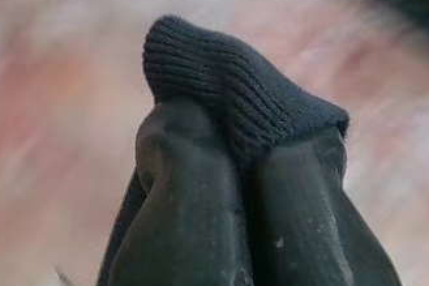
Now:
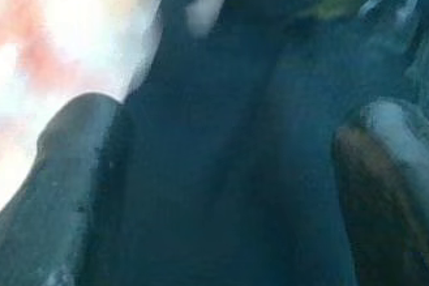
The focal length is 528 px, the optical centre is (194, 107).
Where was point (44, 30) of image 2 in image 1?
[38, 132]
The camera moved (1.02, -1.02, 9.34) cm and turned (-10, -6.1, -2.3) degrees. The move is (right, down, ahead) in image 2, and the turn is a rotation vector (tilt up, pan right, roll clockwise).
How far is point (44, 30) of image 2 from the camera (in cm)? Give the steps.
Match in image 1: (38, 132)
Lens distortion: small
Corrected for the turn = (38, 132) rotated by (10, 6.1, 2.3) degrees = (98, 35)
Disparity in x = 98 - 44 = 54 px
Pixels from centre = 98 - 194 = -96 px
Depth = (focal length × move right - pixels from centre × move ahead) / disparity = (528 × 1.02 - (-96) × 9.34) / 54 = (538.56 - (-896.64)) / 54 = 1435.2 / 54 = 26.6 cm
